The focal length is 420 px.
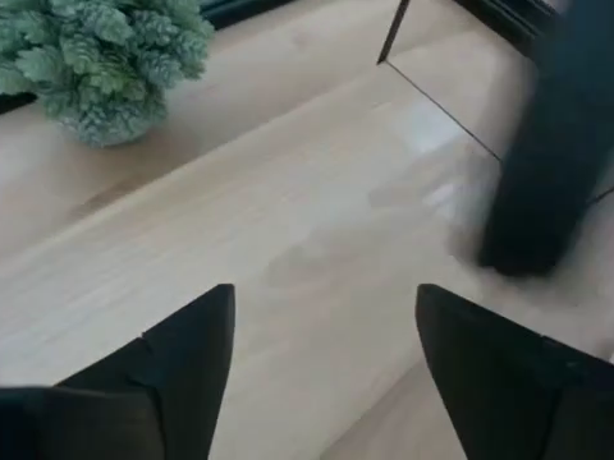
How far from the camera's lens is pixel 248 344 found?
23.4 cm

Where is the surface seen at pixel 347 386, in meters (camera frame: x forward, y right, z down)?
(0.232, 0.022, 0.088)

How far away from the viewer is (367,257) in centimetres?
27.3

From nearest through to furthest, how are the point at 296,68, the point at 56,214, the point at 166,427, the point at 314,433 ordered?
the point at 166,427 < the point at 314,433 < the point at 56,214 < the point at 296,68

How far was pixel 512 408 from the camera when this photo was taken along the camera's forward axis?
0.228 ft

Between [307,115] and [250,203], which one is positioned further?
[307,115]

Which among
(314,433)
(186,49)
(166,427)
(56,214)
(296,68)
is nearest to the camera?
(166,427)

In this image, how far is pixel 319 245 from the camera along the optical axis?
27.2 centimetres

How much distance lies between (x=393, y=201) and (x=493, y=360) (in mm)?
230

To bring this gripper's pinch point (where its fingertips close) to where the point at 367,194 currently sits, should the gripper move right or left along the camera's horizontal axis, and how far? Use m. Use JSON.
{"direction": "right", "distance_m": 0.037}

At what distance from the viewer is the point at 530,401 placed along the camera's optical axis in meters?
0.065

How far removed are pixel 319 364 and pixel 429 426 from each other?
0.099m

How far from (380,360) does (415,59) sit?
339 millimetres

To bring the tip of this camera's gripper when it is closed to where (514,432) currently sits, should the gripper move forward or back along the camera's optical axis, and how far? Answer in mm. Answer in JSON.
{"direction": "back", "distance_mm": 40}

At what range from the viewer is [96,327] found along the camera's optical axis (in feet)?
0.734

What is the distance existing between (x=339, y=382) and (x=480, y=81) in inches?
14.53

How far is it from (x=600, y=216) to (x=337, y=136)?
0.266 m

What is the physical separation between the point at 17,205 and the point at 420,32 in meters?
0.434

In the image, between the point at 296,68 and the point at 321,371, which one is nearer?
the point at 321,371

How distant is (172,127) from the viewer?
1.148 feet

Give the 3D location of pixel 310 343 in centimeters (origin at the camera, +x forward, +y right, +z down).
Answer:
(24.0, 0.2, 6.6)

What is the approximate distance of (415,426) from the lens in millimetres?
273

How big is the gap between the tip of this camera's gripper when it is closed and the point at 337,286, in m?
0.151

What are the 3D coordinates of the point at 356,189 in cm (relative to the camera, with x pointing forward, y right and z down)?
(29.8, 3.5, -2.9)

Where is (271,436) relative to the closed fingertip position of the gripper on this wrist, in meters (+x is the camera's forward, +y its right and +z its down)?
(0.103, -0.025, 0.087)

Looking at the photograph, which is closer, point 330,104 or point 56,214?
point 56,214

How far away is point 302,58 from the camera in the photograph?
419 mm
